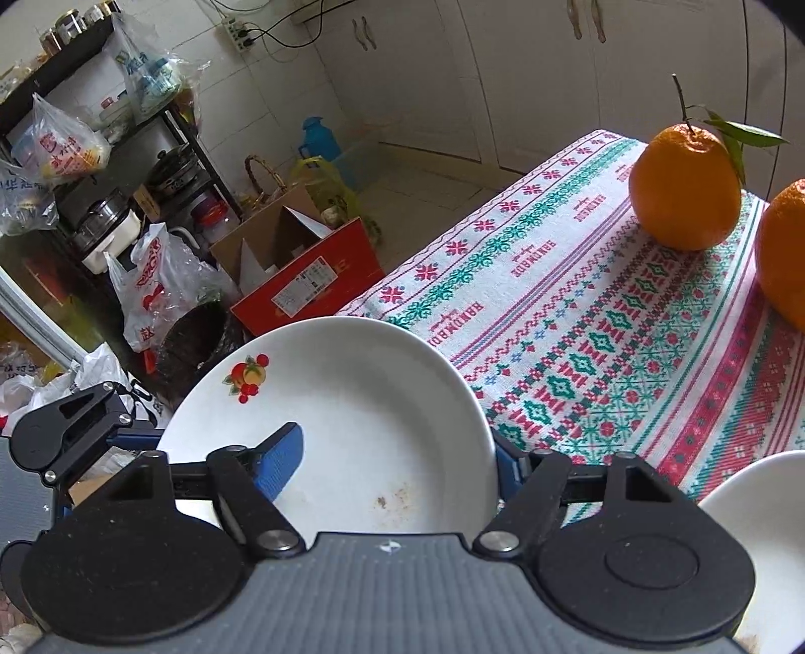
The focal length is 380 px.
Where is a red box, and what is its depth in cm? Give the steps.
Pixel: (336, 266)
Opposite edges: (232, 306), (359, 219)
Span in pixels = sqrt((359 - 232)^2 + (306 - 219)^2) = 154 px
Real span ≈ 29.0 cm
Depth = focal length * real span / span in pixels = 380 * 29.0 / 154 = 71.6 cm
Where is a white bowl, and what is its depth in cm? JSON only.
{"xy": [398, 441], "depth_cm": 15.6}
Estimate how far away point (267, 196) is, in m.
1.239
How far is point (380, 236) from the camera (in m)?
1.241
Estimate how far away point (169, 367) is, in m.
0.825
